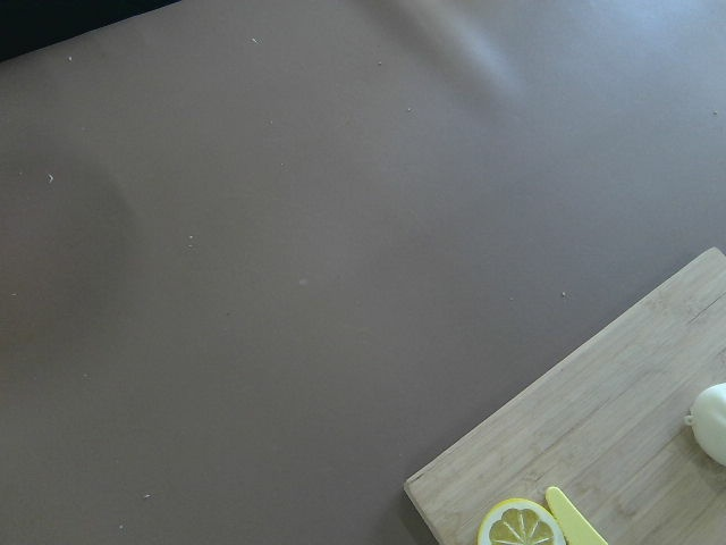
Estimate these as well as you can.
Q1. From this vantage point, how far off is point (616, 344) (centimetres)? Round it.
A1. About 40 cm from the camera.

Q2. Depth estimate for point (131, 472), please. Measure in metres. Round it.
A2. 0.34 m from the camera.

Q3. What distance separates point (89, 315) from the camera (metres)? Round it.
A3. Roughly 0.38 m.

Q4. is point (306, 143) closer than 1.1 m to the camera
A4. Yes

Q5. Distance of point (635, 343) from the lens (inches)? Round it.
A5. Its depth is about 16 in.

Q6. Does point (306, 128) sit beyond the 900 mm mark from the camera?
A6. No

